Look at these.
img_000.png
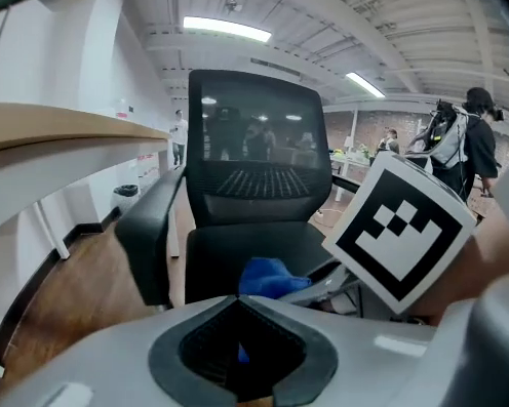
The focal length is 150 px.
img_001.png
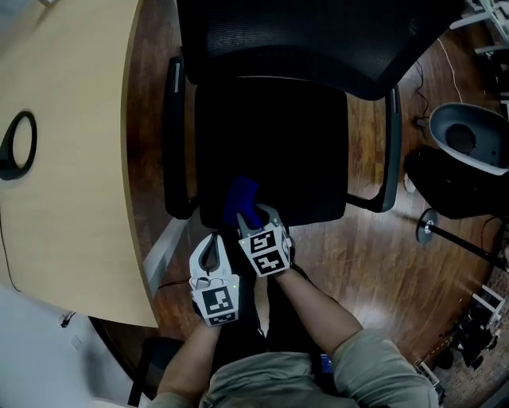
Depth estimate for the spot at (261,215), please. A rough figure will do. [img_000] about 22 inches
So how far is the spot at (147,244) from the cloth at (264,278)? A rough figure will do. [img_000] about 6 inches
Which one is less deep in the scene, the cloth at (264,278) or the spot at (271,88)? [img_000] the cloth at (264,278)
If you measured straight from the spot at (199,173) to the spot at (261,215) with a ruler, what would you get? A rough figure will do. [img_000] about 10 inches
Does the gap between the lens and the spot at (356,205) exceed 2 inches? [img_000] yes
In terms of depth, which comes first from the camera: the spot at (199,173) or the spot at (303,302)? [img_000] the spot at (303,302)
